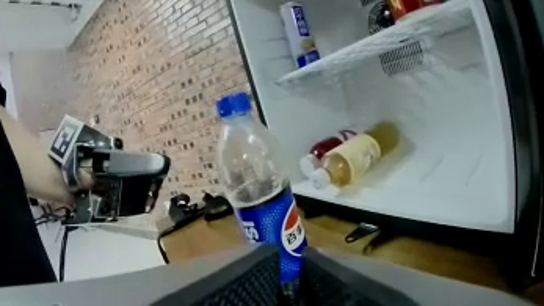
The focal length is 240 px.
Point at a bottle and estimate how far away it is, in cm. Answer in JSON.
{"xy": [250, 157], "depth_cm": 20.8}
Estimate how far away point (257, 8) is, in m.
0.475
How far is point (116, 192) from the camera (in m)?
0.296
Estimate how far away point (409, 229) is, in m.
0.298
